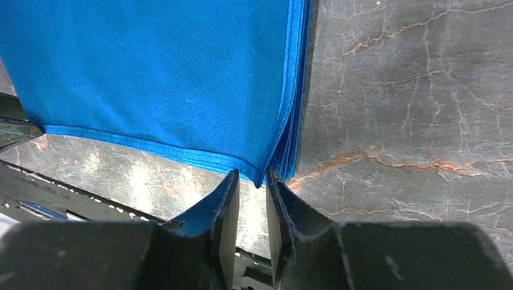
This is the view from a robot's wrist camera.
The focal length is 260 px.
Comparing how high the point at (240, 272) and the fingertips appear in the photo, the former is lower.
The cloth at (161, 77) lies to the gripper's left.
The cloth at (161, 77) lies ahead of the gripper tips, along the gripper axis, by 0.06 m.
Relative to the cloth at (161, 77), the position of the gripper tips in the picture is lower.
